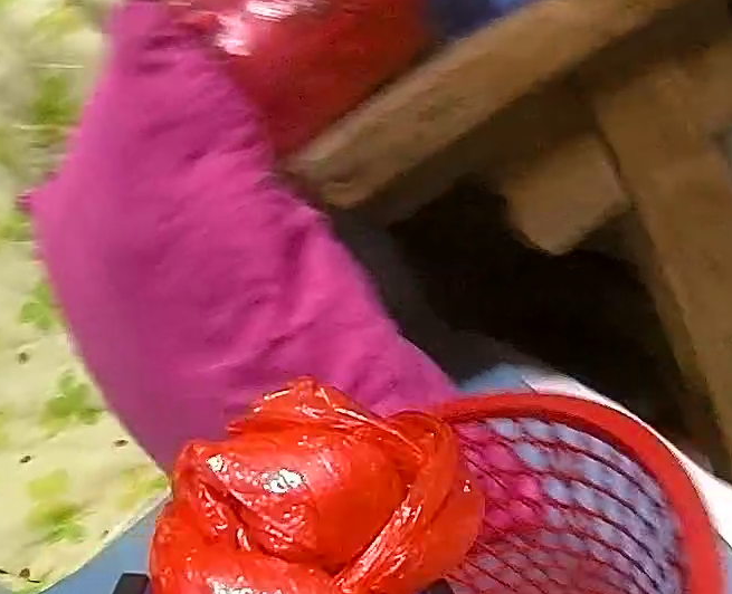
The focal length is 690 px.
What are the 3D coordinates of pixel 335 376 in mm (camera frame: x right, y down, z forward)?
(-16, 41, 353)

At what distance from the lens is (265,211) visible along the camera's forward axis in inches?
12.82

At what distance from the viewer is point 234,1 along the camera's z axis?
0.410m

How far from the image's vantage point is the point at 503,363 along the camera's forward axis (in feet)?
2.137

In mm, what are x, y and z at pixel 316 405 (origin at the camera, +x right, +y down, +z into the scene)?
(-10, 21, 134)

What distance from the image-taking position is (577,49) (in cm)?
40.2

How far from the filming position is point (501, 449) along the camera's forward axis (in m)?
0.300

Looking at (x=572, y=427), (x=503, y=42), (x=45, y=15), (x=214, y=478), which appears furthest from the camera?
(x=45, y=15)

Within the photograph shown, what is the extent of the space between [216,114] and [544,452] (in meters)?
0.211

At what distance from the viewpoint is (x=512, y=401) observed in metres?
0.286

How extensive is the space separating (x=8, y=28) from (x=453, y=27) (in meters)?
0.544

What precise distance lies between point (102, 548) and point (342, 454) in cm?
92.9

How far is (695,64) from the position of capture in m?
0.465

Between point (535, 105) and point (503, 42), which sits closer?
point (503, 42)

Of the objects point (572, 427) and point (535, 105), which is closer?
point (572, 427)

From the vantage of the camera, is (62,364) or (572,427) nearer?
(572,427)

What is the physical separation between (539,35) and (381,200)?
147 millimetres

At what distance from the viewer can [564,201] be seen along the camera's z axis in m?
0.462

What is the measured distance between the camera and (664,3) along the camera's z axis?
41.3 centimetres

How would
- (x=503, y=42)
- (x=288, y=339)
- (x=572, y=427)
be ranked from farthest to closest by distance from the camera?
1. (x=503, y=42)
2. (x=288, y=339)
3. (x=572, y=427)

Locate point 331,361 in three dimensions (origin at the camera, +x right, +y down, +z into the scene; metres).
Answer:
(-0.018, 0.033, 0.351)

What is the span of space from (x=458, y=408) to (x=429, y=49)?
28.6 cm

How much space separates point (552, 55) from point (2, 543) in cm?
102.5
